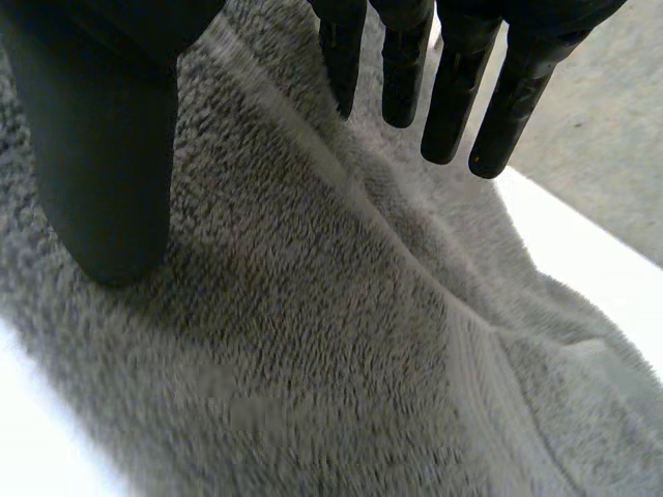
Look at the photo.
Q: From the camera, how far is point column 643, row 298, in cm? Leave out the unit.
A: 38.9
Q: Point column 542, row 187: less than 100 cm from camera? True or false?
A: true
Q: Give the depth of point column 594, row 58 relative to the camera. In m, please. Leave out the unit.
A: 0.576
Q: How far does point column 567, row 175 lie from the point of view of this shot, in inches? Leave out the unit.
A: 23.7
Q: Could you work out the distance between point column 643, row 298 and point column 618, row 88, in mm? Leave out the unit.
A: 321
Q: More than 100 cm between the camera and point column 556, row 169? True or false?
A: false
